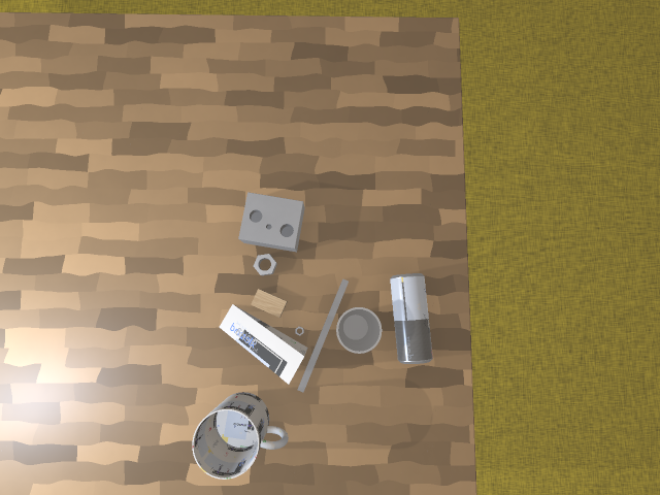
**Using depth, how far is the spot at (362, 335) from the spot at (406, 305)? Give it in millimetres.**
~92 millimeters

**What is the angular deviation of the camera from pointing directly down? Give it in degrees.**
~8°

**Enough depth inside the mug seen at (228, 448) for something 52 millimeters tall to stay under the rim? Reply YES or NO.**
YES

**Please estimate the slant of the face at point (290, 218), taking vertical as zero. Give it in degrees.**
~89°

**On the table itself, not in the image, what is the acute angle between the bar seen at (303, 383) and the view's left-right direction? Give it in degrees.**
~67°

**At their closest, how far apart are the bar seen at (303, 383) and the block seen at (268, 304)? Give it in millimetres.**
~69 millimeters

